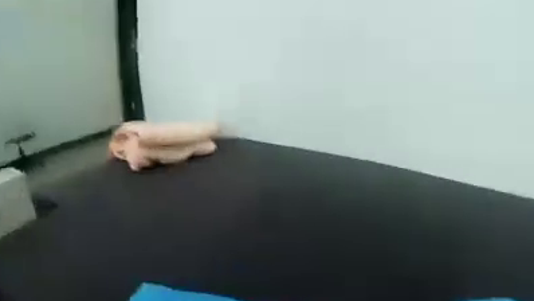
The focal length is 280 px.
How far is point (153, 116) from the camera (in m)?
0.741
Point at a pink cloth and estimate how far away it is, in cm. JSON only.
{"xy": [141, 143], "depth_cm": 41.6}
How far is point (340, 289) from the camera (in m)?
0.191
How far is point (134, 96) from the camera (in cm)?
73.2
